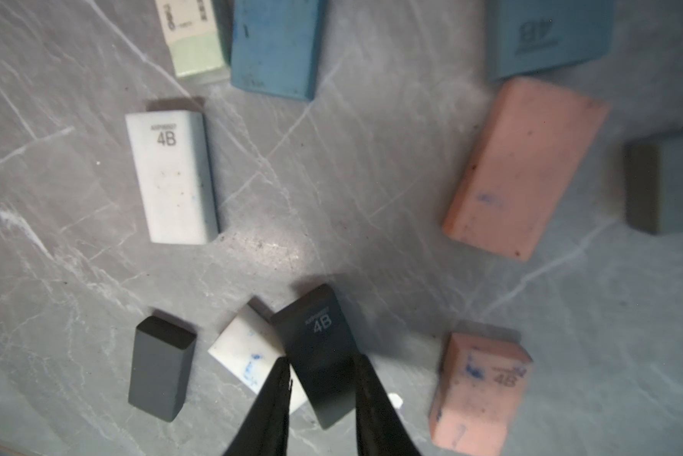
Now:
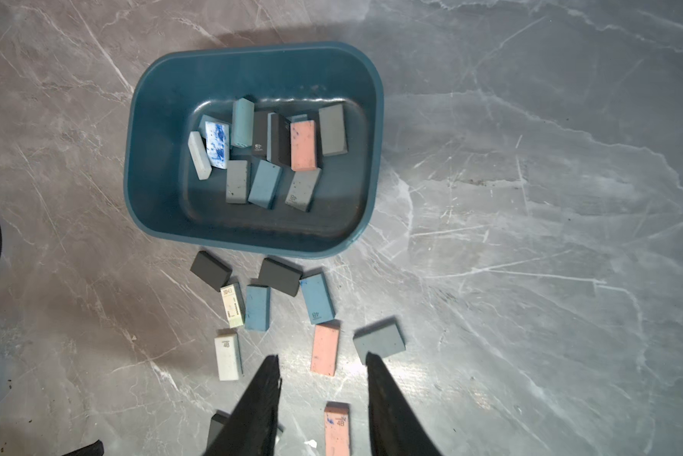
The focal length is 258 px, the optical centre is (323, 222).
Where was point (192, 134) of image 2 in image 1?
out of view
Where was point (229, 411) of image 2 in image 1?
[184, 317]
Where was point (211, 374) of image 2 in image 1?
[131, 225]
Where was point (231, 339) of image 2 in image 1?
[183, 122]
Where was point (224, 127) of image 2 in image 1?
out of view
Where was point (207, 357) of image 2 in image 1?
[116, 182]
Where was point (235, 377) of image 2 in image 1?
[196, 237]
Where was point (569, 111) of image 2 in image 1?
out of view
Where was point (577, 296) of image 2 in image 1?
out of view
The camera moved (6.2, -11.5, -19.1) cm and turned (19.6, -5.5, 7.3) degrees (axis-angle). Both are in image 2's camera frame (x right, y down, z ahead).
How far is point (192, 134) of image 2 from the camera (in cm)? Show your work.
Match in image 1: out of view, so can't triangulate
Depth by eye ≈ 28.5 cm
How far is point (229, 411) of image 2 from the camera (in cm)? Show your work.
Match in image 1: (184, 317)
Lens distortion: small, but non-square pixels can throw off triangulation
Depth by eye ≈ 29.4 cm
